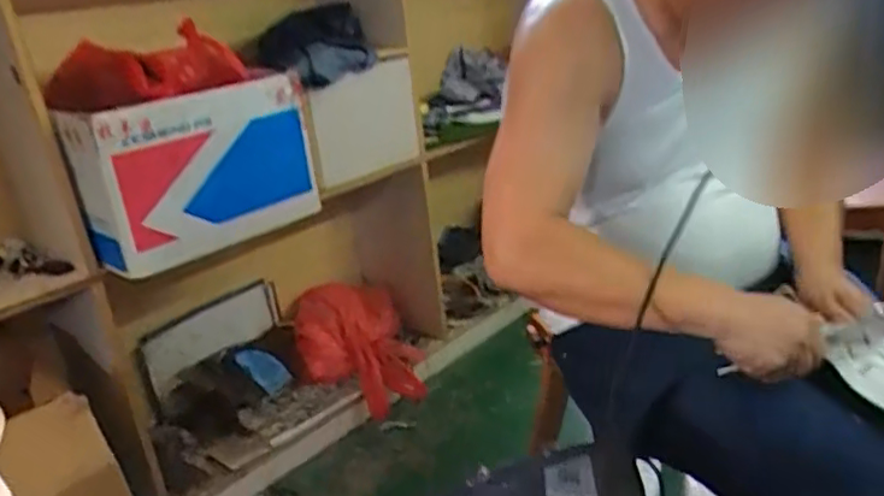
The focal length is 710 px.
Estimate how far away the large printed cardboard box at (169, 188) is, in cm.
119.1
